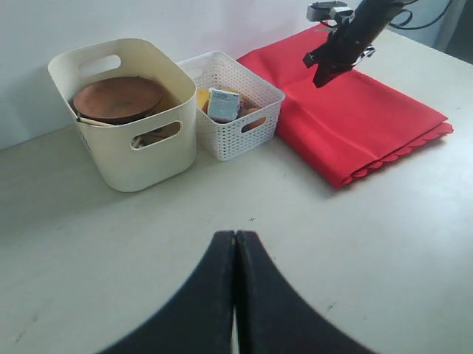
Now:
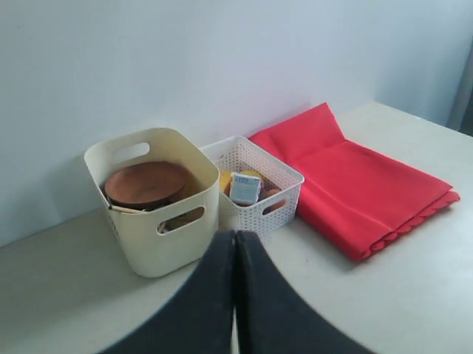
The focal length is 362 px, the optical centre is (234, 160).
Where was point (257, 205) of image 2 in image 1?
[236, 122]
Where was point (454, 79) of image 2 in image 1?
out of view
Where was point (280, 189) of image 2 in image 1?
[260, 107]
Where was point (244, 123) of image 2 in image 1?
[224, 38]
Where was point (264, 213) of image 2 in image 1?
[243, 131]
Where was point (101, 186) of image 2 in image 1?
[69, 100]
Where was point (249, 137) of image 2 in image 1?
[229, 54]
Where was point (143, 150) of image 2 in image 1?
[114, 63]
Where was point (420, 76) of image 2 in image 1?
out of view
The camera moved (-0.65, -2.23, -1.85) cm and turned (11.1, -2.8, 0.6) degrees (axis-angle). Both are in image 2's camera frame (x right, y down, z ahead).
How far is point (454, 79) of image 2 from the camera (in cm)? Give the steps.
Same point in image 1: out of view, so can't triangulate
Depth by eye ≈ 138.0 cm
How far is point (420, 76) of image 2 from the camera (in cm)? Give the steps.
Same point in image 1: out of view, so can't triangulate
Depth by eye ≈ 122.6 cm
